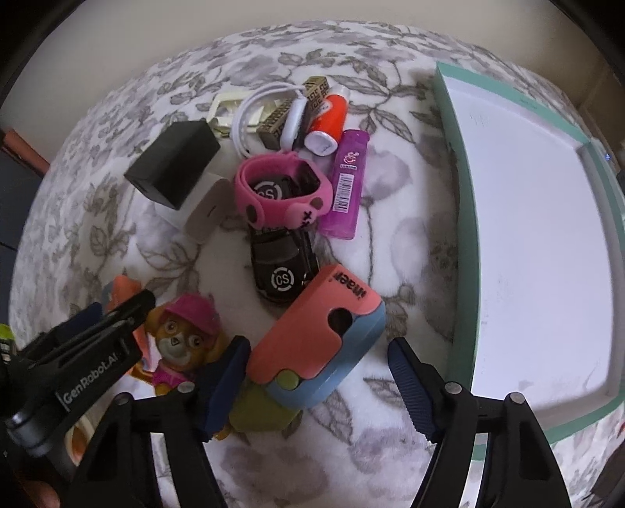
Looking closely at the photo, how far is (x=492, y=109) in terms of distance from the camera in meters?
0.143

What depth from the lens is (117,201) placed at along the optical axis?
0.169 metres

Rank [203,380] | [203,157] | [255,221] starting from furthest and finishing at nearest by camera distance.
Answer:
[203,157], [255,221], [203,380]

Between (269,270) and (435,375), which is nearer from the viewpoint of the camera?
(435,375)

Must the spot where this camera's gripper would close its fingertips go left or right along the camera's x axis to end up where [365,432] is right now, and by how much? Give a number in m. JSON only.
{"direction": "right", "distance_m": 0.025}

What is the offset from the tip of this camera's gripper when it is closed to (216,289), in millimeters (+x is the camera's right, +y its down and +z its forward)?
(-61, -28, 6)

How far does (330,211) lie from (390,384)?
0.097 m

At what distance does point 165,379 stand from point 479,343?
0.533 ft

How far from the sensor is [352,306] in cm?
10.5

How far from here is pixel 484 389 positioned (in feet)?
0.332

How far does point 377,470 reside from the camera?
0.328 feet

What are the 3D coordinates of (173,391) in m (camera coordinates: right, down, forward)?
(-0.051, 0.041, 0.067)

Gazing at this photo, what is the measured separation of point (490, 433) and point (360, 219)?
0.404ft

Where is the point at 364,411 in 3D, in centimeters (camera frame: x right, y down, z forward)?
(2.5, 7.1, 11.0)

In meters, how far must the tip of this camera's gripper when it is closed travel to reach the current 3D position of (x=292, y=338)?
0.031

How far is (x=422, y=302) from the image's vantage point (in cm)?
12.0

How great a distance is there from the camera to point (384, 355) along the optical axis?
11.6 centimetres

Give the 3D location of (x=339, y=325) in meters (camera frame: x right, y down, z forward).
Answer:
(0.010, 0.022, 0.106)

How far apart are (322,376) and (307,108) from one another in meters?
0.150

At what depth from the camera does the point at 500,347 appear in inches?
4.12

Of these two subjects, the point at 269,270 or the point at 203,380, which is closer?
the point at 203,380

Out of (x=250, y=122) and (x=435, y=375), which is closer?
(x=435, y=375)

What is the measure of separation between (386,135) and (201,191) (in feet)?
0.426

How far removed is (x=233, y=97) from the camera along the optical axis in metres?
0.140

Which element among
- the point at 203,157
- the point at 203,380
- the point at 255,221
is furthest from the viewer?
the point at 203,157

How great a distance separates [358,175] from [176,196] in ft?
0.347

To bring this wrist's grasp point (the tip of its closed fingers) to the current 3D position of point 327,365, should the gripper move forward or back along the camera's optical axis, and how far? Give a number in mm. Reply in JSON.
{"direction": "back", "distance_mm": 28}
